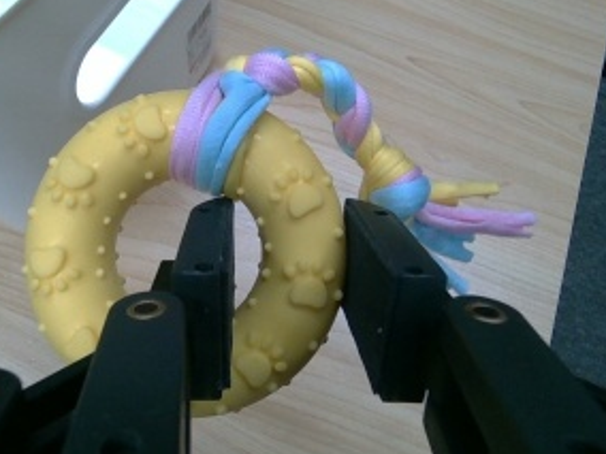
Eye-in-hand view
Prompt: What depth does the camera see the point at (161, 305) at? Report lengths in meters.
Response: 0.07 meters

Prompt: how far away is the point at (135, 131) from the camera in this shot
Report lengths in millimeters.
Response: 93 millimeters

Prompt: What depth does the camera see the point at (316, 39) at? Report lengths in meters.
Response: 0.31 meters

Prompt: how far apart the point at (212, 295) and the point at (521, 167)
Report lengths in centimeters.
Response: 27 centimeters

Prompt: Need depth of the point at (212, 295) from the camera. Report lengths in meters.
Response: 0.07 meters

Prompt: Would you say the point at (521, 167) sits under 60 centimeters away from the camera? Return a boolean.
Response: true

